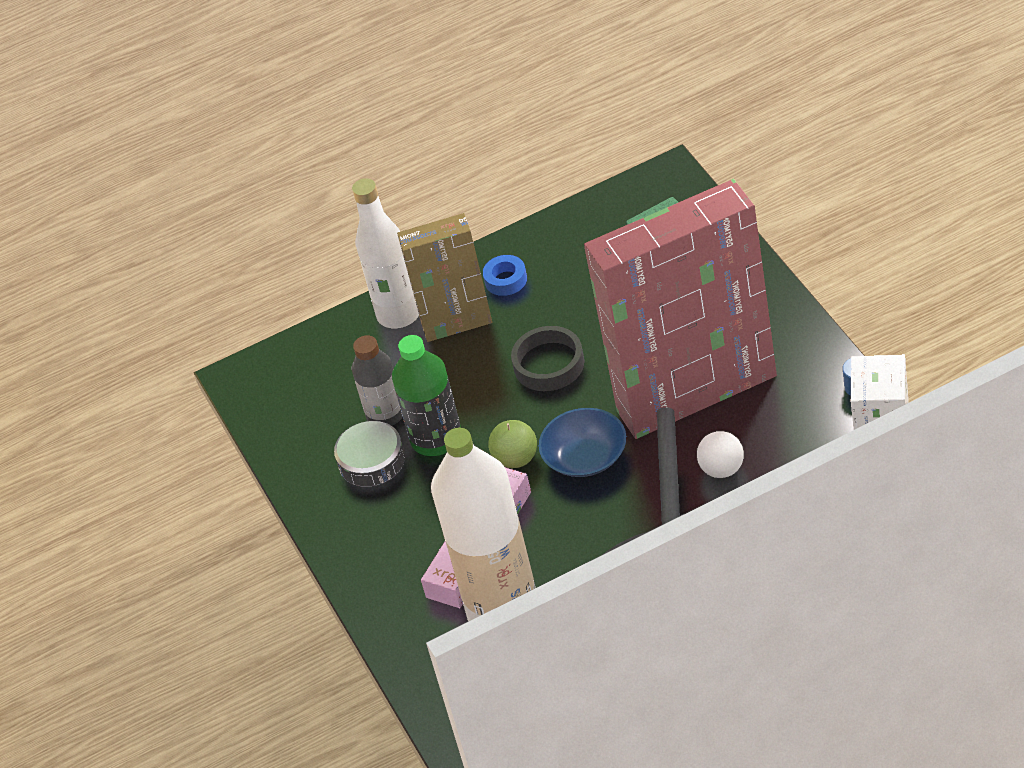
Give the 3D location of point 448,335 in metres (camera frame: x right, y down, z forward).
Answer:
(-0.083, -0.063, 3.550)

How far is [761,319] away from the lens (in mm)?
3331

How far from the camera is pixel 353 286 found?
452.5cm

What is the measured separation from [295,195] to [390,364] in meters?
1.342

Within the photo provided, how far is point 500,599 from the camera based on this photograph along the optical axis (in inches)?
124.30

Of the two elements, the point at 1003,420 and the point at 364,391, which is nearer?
the point at 1003,420

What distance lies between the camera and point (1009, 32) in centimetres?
468.5

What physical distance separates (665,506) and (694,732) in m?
0.481

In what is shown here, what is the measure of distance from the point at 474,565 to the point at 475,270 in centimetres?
51.1

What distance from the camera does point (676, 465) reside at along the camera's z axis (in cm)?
327.3

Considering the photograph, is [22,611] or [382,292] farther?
[22,611]

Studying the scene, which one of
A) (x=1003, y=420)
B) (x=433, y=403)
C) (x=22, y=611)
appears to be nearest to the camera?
(x=1003, y=420)

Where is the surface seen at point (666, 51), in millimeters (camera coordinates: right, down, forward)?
(272, -586, 4793)

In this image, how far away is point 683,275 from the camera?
10.570ft

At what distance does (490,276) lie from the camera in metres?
3.586

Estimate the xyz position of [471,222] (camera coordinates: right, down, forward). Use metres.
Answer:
(-0.068, -0.272, 4.583)

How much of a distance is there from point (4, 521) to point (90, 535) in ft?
0.501

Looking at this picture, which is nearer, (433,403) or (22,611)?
(433,403)

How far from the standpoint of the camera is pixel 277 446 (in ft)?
11.383

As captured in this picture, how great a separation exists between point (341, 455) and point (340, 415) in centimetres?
10.6

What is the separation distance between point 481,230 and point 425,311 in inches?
42.15

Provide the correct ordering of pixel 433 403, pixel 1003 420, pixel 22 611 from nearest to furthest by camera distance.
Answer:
pixel 1003 420
pixel 433 403
pixel 22 611

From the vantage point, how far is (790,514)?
2.644 metres
